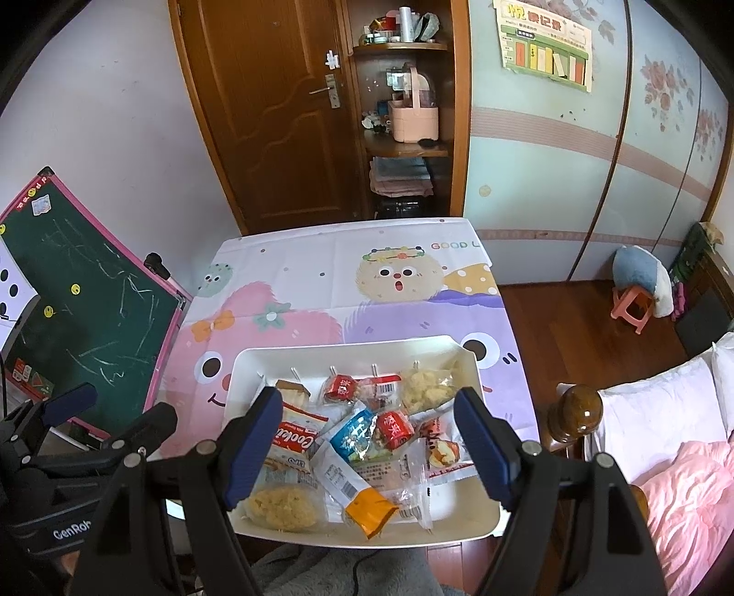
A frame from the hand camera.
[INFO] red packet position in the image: 395,424
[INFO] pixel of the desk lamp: not in frame
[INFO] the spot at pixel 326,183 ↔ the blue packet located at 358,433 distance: 150.6 cm
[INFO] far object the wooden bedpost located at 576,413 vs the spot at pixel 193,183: the spot at pixel 193,183
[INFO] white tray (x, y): 349,351
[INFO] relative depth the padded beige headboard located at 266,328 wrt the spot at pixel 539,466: not in this picture
